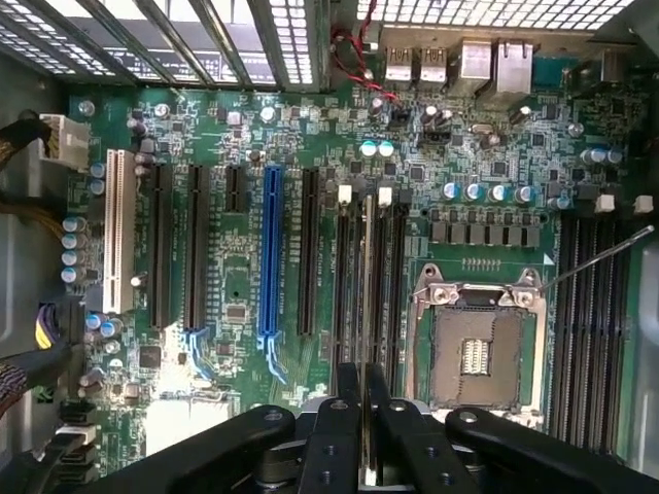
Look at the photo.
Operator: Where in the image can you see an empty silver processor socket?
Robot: (476,345)
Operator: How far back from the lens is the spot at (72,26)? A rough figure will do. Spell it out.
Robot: Sixteen centimetres.
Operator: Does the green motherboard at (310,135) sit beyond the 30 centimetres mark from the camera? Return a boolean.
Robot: False
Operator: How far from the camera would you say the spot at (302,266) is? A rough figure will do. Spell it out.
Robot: Twenty-two centimetres.
